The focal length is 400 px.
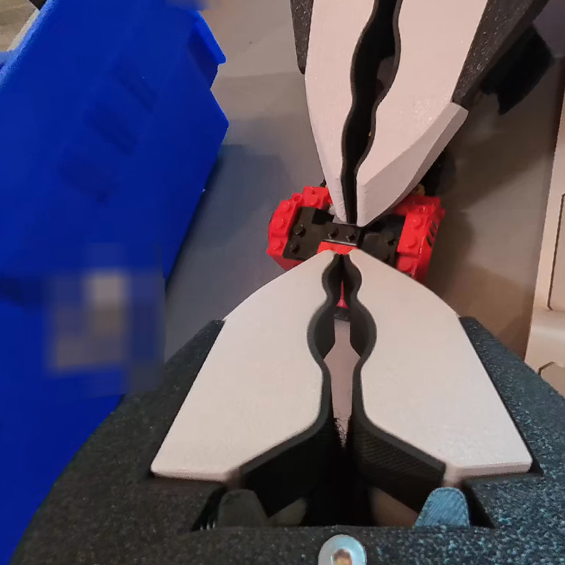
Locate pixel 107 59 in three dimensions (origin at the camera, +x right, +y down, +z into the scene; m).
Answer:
(-0.063, -0.084, 0.163)

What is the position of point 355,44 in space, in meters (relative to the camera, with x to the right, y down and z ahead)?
(0.025, -0.079, 0.131)

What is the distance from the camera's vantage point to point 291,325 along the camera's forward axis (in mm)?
95

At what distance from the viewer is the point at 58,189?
0.155 m

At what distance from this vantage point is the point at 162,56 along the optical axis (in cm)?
18.7

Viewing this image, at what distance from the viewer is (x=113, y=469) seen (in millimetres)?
70

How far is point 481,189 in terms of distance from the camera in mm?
164

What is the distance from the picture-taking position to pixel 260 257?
0.665 ft

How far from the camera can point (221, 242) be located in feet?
0.717

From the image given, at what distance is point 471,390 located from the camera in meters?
0.072

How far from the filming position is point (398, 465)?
67 millimetres

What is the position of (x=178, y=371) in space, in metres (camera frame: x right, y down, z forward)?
(-0.020, 0.018, 0.087)

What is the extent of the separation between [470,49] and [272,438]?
116 mm
